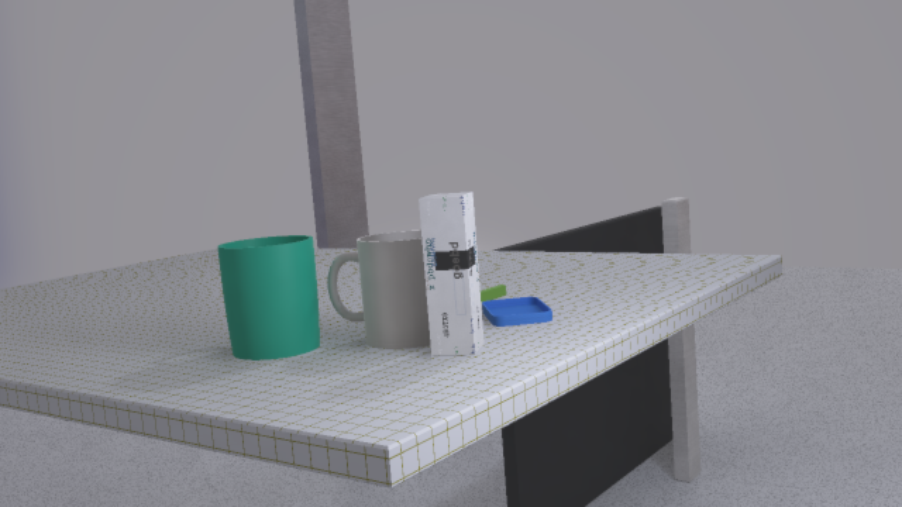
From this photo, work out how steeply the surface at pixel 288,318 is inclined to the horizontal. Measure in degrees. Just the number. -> 88
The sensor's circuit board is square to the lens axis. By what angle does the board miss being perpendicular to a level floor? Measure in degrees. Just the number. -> 7
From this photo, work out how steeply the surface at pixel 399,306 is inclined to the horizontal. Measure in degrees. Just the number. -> 90
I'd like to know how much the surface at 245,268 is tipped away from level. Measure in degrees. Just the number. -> 90
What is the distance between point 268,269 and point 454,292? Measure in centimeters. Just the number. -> 18.4
